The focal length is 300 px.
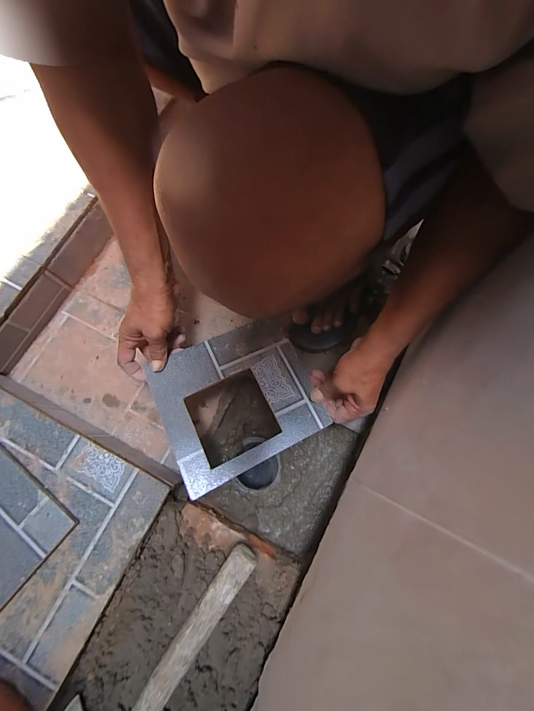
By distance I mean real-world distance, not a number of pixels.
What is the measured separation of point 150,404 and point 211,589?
0.291 m

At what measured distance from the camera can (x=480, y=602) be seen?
0.451 ft

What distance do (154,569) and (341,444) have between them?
1.094 feet

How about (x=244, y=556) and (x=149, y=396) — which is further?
(x=149, y=396)

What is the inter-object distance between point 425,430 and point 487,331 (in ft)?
0.326

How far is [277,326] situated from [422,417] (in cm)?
27.3

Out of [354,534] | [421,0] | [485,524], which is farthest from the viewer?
[354,534]

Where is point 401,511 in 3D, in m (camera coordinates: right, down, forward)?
(0.109, 0.126, 0.239)

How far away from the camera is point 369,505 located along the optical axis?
299 mm

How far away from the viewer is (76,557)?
0.393 metres

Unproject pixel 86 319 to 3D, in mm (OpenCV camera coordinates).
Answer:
(-342, -69, 561)

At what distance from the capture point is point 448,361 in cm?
29.1

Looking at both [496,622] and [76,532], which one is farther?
[76,532]

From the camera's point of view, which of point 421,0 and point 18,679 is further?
point 18,679

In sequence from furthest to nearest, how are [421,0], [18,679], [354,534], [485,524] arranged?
1. [18,679]
2. [354,534]
3. [485,524]
4. [421,0]

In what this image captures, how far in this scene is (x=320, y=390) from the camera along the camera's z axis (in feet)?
1.433

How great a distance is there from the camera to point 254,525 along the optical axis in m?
0.480

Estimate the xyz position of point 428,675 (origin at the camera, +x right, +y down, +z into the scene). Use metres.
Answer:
(0.078, 0.155, 0.143)

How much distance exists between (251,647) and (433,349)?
44.1 cm

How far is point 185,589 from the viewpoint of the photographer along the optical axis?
1.334 ft

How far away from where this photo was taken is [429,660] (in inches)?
5.76

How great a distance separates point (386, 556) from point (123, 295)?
1.859 feet

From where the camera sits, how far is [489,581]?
139 mm
